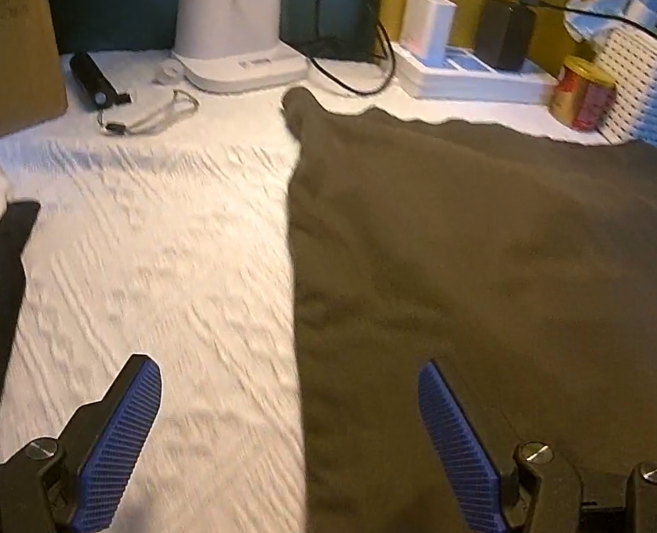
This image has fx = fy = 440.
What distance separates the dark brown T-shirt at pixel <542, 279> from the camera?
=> 197 mm or so.
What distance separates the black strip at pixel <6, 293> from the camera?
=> 153 mm or so.
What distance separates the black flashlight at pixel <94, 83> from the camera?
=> 264 mm or so.
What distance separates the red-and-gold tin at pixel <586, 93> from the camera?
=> 336 mm or so.
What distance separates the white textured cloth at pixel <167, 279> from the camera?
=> 182 mm or so.
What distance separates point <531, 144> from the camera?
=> 301 mm or so.
